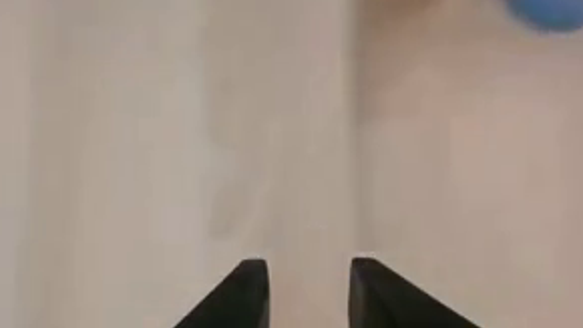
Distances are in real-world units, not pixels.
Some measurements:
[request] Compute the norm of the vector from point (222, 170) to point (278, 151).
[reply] 2.7 cm
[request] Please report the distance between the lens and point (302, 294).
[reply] 28.9 cm
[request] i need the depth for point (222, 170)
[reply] 30.0 cm
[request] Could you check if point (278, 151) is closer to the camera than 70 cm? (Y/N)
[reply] Y
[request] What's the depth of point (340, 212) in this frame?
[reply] 29.9 cm
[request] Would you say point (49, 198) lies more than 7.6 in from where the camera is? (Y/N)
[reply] Y
